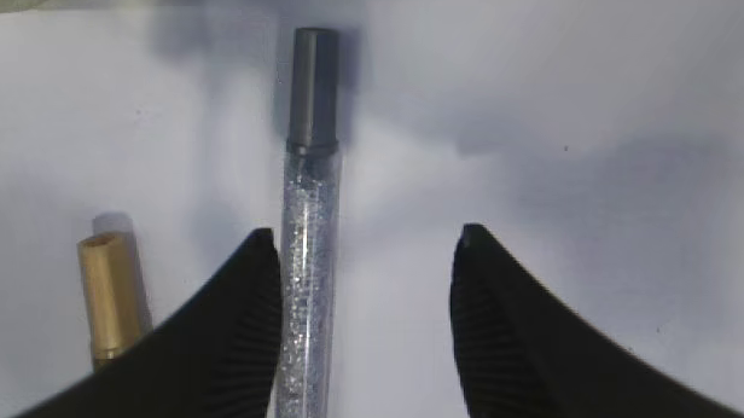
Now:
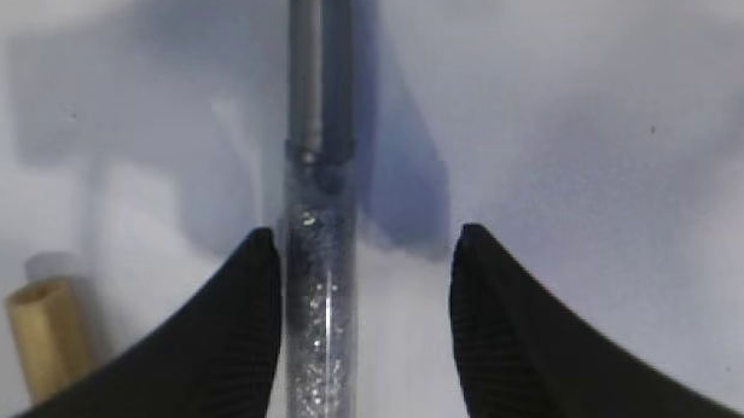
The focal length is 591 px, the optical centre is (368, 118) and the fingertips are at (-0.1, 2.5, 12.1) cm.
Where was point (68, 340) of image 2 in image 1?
[119, 275]
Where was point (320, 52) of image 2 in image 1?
[313, 74]
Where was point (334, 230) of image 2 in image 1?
[319, 206]
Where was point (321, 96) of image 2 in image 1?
[313, 106]
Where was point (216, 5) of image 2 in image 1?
[240, 37]
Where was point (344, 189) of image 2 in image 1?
[328, 175]
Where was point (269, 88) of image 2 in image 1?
[276, 97]
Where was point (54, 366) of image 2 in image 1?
[108, 295]
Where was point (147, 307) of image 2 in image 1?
[178, 256]
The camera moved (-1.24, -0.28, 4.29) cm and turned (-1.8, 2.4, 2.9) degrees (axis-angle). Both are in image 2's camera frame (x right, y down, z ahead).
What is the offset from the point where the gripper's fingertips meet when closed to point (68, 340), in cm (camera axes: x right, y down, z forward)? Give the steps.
Same point in image 1: (119, 275)
Lens distortion: small
With the camera's turn undone = (119, 275) rotated by (1.8, -2.4, -2.9) degrees = (99, 271)
Disparity in y = 271 - 340 = -69 px
Pixels from centre = 271 - 118 = 153 px
Depth = (focal length * move down - pixels from centre * move ahead) / disparity = (591 * (-0.28) - 153 * 4.29) / (-69) = (-165.48 - 656.37) / (-69) = -821.85 / (-69) = 11.9 cm
Right of the camera = (x - centre x) * depth / focal length = (68 - 368) * 11.9 / 591 = -6.0 cm
Down from the camera = (y - centre y) * depth / focal length = (340 - 118) * 11.9 / 591 = 4.5 cm
From the fingertips = (right, down, depth) - fingertips = (-6.0, 4.5, 11.9) - (-0.1, 2.5, 12.1) = (-5.9, 2.0, -0.2) cm
Between the fingers? no
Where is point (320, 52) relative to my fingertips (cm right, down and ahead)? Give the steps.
Same point in image 1: (313, 74)
Lens distortion: small
With the camera's turn undone = (313, 74) rotated by (1.8, -2.4, -2.9) degrees = (285, 59)
Disparity in x = 285 - 320 = -35 px
Pixels from centre = 285 - 368 = -83 px
Depth = (focal length * move right - pixels from centre * move ahead) / disparity = (591 * (-1.24) - (-83) * 4.29) / (-35) = (-732.84 - (-356.07)) / (-35) = -376.77 / (-35) = 10.8 cm
Right of the camera = (x - centre x) * depth / focal length = (320 - 368) * 10.8 / 591 = -0.9 cm
Down from the camera = (y - centre y) * depth / focal length = (52 - 118) * 10.8 / 591 = -1.2 cm
From the fingertips = (right, down, depth) - fingertips = (-0.9, -1.2, 10.8) - (-0.1, 2.5, 12.1) = (-0.8, -3.7, -1.3) cm
Between the fingers? no
